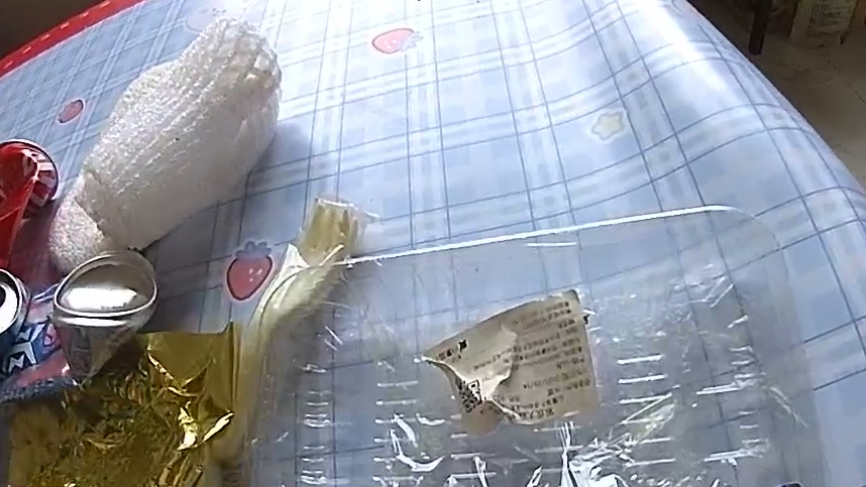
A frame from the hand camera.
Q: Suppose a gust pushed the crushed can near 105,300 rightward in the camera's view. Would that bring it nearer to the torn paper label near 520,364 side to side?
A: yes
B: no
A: A
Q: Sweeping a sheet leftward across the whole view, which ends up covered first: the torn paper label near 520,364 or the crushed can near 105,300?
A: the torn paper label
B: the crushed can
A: A
